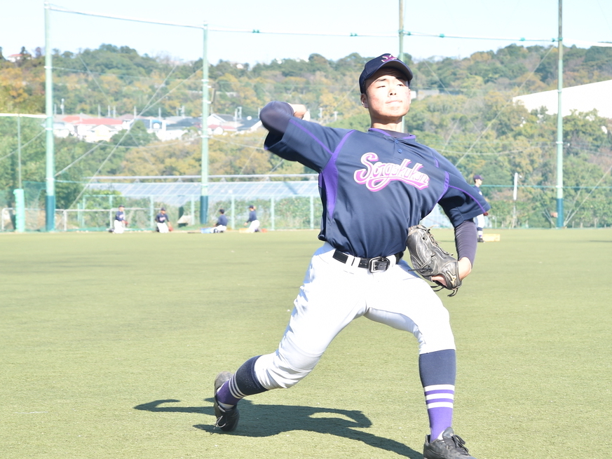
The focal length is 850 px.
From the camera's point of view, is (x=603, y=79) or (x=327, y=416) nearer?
(x=327, y=416)

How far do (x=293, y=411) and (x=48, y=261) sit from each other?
46.9 feet

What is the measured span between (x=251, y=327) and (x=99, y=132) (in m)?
36.0

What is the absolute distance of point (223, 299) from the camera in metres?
11.0

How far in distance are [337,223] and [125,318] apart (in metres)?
5.66

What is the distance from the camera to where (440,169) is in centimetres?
427

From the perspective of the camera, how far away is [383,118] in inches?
168

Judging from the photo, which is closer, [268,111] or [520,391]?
[268,111]

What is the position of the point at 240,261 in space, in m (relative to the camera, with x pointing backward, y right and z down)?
(-18.48, -1.44, 0.69)

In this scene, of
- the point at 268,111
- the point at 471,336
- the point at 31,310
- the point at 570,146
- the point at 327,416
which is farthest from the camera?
the point at 570,146

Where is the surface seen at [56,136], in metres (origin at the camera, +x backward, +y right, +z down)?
(-40.06, -11.80, -4.41)

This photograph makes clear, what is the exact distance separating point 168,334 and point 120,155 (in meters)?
39.6

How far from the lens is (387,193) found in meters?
4.05

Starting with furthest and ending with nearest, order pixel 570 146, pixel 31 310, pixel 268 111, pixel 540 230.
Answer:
pixel 570 146, pixel 540 230, pixel 31 310, pixel 268 111

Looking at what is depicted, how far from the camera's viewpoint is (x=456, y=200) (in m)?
4.38

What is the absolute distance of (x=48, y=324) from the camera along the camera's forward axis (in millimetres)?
8812

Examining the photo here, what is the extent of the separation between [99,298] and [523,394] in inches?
279

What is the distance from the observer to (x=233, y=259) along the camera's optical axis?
62.3 feet

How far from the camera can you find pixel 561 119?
1702 inches

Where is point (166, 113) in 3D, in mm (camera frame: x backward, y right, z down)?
(-50710, -8341, -6916)

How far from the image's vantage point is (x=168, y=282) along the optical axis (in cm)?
1339

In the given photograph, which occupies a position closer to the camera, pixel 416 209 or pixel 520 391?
pixel 416 209

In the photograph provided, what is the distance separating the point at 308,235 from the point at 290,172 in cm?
2945
